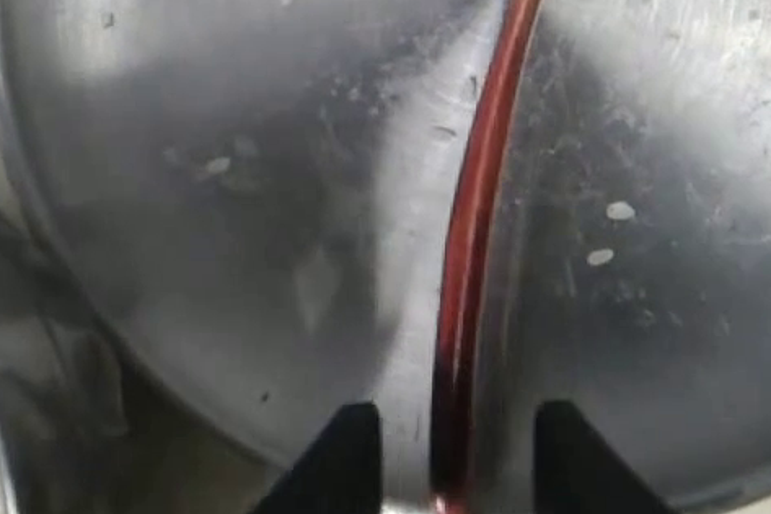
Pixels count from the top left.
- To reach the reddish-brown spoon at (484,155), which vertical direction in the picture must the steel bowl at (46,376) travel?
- Up
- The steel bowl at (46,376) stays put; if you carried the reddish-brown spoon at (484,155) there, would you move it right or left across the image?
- Left
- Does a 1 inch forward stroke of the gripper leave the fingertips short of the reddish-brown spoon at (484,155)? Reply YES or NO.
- YES
